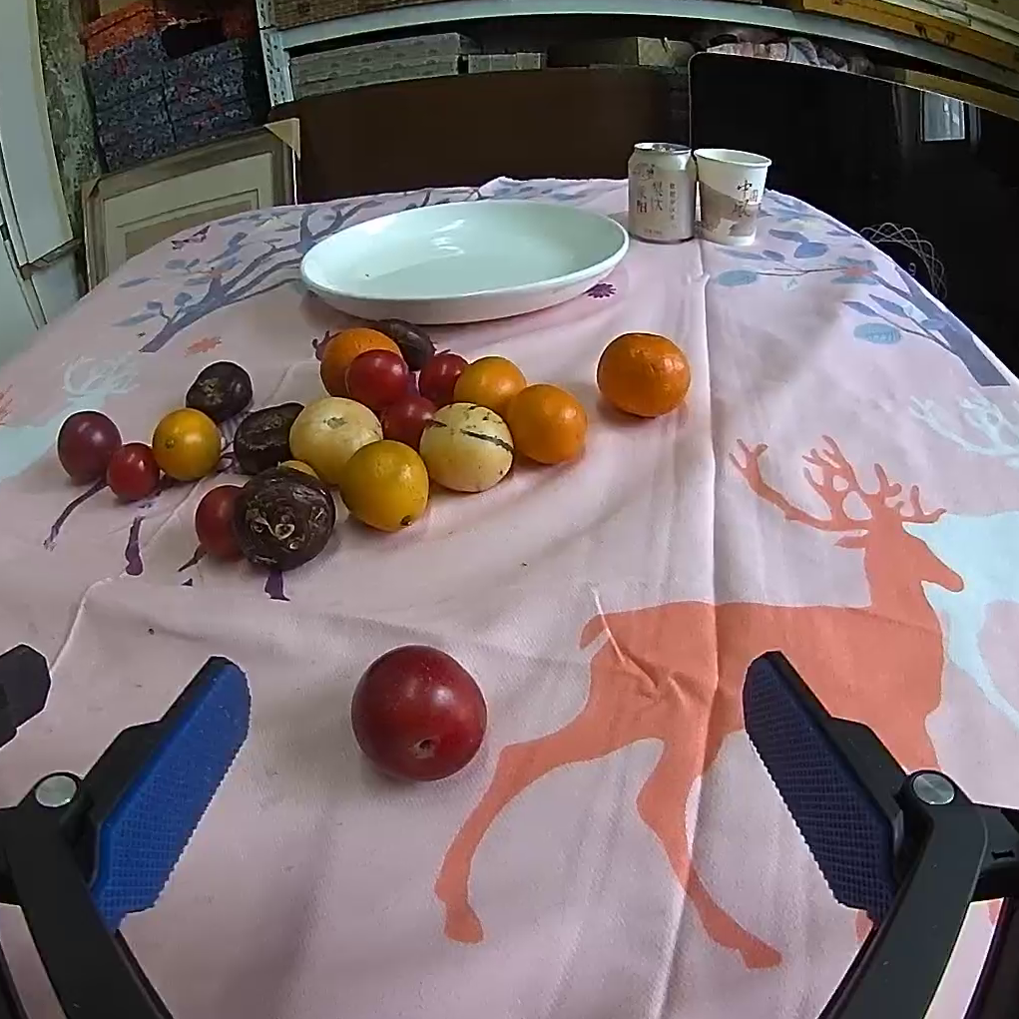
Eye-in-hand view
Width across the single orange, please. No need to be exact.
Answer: around 0.05 m
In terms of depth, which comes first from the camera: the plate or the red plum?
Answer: the red plum
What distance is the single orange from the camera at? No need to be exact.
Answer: around 0.28 m
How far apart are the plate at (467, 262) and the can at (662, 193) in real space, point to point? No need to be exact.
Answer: around 0.19 m
